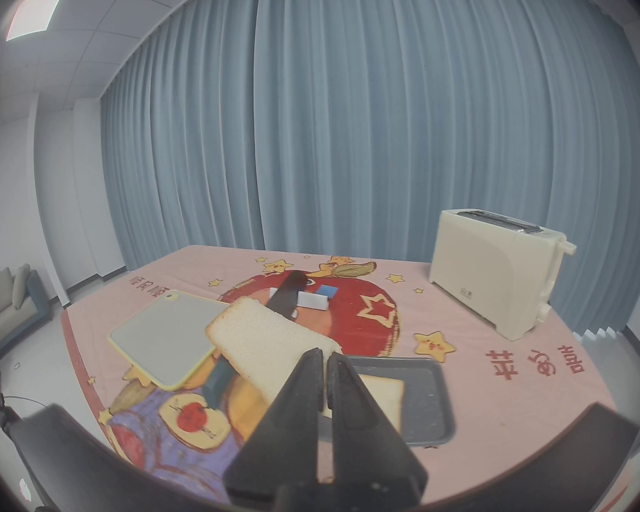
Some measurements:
Q: Where along the depth axis is the spot at pixel (x=447, y=213), counting from the camera?
A: 31.8 cm.
Q: Q: distance between the spot at pixel (x=162, y=365) and the spot at pixel (x=429, y=373)?
A: 36.0 cm.
Q: Need depth of the spot at pixel (x=429, y=373) from the camera.
A: 19.7 cm.
